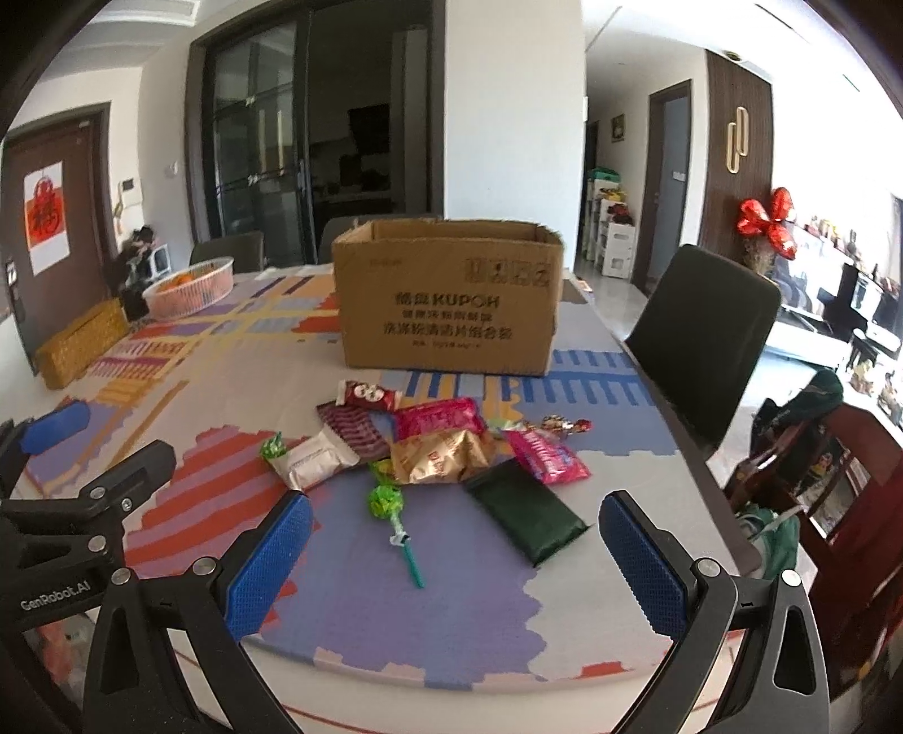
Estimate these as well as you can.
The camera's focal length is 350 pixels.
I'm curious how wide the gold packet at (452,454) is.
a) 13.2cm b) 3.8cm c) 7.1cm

b)

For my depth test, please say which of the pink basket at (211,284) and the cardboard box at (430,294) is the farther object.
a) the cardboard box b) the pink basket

b)

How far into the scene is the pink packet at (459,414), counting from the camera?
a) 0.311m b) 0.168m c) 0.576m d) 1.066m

a)

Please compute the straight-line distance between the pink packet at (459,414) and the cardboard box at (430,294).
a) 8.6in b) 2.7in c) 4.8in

c)

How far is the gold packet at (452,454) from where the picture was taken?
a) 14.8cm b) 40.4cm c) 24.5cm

c)

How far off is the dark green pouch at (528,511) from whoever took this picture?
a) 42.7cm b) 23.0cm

b)

